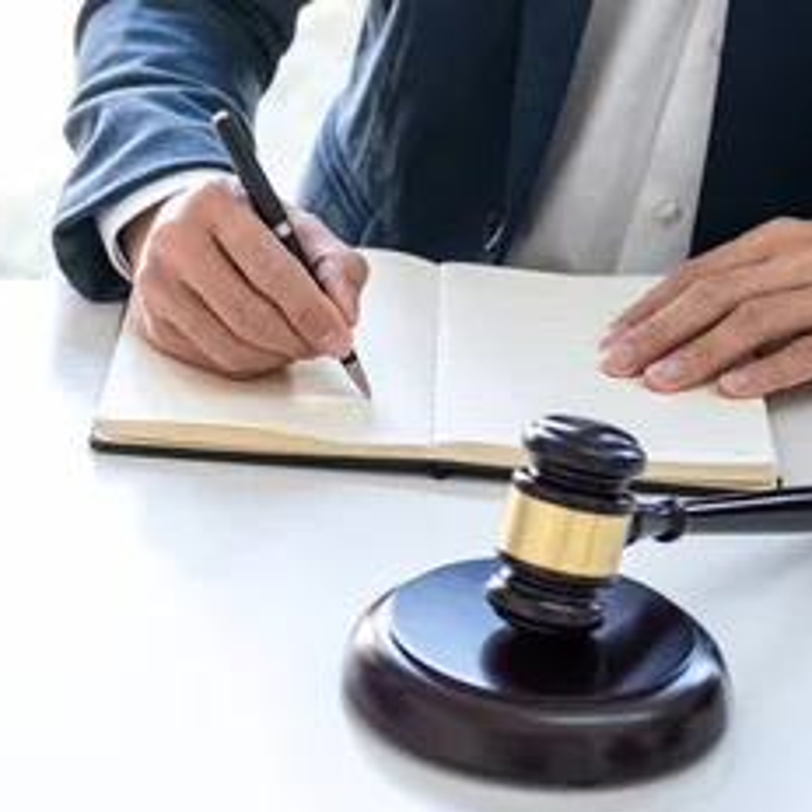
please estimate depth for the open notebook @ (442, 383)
145 centimeters
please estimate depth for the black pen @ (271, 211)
146 centimeters
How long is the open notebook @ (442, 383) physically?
27 centimeters
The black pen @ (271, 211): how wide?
1 centimeter
